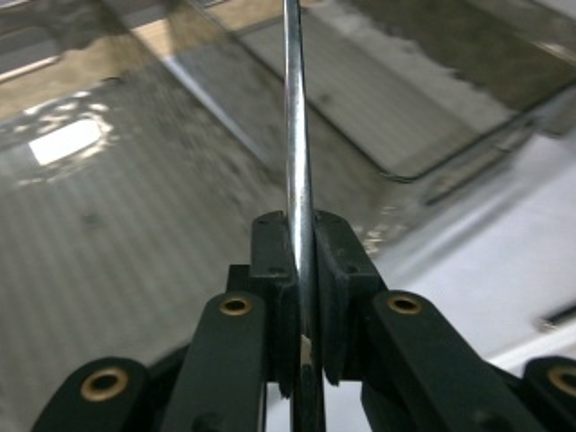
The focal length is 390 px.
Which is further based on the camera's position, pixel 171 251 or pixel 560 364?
pixel 171 251

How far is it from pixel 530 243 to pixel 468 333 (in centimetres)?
7.8

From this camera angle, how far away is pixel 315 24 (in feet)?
1.245

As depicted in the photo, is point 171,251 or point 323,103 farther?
point 323,103

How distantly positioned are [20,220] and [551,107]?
32.0 centimetres

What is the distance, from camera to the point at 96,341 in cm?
19.7

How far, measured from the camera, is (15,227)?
23.2cm

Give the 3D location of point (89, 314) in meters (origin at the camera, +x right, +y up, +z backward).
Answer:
(-0.108, -0.053, -0.205)

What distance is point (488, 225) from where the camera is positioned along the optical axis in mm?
256

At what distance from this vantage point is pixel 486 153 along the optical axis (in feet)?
0.732

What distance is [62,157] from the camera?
0.266 meters

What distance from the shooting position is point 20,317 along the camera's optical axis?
20.1 cm

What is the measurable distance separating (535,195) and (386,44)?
0.551 feet

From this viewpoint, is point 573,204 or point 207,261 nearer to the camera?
point 207,261

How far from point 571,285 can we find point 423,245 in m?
0.084

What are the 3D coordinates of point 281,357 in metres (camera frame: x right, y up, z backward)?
(-0.001, -0.028, -0.078)

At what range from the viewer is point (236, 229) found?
240mm
